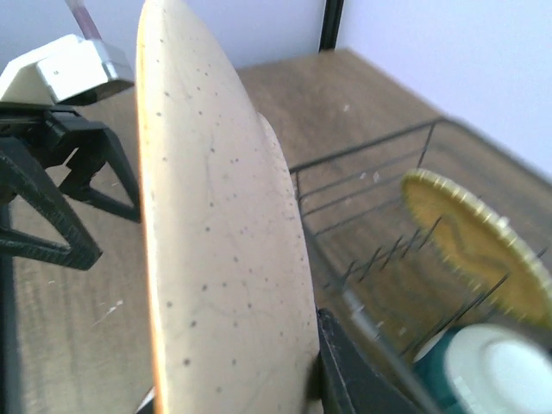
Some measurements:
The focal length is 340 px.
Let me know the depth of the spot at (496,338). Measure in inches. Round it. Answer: Maybe 10 in.
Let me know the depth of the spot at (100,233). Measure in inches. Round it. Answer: Maybe 16 in.
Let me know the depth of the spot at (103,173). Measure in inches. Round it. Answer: Maybe 18 in.
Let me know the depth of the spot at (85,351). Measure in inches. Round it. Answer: Maybe 12 in.
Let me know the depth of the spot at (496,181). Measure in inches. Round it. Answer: Maybe 20 in.
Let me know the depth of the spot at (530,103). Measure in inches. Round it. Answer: Maybe 19 in.
